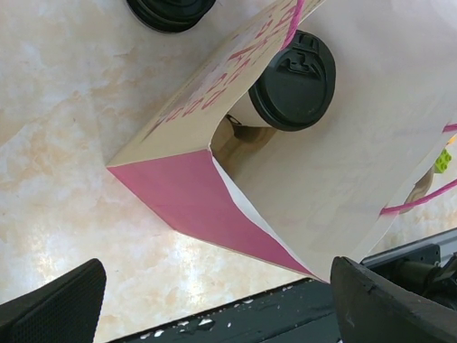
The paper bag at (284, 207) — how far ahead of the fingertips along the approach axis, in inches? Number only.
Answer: 5.2
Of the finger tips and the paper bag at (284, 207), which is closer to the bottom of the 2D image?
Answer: The finger tips.
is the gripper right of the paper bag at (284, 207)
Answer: No.
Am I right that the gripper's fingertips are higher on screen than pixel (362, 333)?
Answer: Yes.
